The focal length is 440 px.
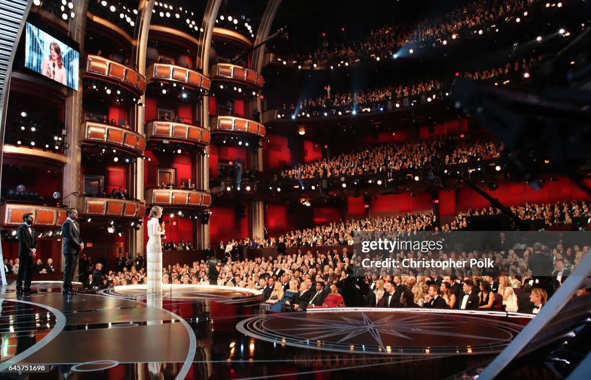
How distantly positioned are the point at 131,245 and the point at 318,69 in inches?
656

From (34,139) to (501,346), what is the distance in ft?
65.9

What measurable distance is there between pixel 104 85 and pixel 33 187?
6.09 m

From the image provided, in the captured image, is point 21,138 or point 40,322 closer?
point 40,322

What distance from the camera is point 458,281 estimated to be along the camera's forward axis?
31.1ft

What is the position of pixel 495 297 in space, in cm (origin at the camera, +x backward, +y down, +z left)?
(-858, 209, -389)

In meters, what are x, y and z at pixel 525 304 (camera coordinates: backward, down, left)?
(-7.76, 2.02, -4.05)

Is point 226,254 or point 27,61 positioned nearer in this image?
point 27,61

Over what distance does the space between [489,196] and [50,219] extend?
16993 mm

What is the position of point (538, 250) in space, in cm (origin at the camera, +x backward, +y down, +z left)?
(-1244, 170, -686)

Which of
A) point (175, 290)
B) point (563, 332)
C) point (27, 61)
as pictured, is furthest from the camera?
point (27, 61)

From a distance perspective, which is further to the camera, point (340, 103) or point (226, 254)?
point (340, 103)

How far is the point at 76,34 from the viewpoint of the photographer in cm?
2083

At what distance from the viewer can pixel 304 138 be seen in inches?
1341

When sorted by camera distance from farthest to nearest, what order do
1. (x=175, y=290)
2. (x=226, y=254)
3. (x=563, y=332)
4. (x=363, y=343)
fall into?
(x=226, y=254) → (x=175, y=290) → (x=363, y=343) → (x=563, y=332)

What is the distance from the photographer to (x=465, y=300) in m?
8.50

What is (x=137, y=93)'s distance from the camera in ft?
76.2

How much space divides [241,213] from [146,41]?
40.2ft

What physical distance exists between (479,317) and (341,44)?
29287 mm

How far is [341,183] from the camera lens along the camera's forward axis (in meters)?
27.1

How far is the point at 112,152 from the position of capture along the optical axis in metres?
21.6

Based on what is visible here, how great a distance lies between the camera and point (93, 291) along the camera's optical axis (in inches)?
383

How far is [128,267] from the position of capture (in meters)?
21.6
